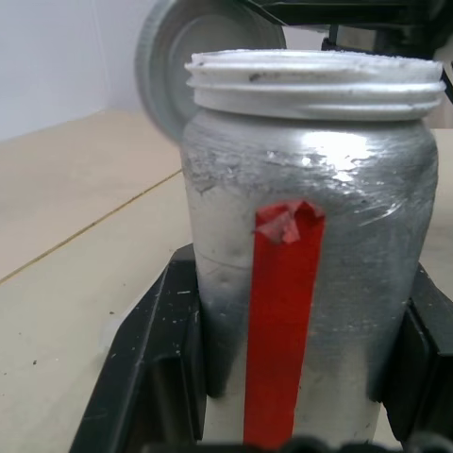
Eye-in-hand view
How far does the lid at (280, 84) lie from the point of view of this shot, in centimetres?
It's 5.3 centimetres away.
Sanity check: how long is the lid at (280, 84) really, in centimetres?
Roughly 4.1 centimetres.
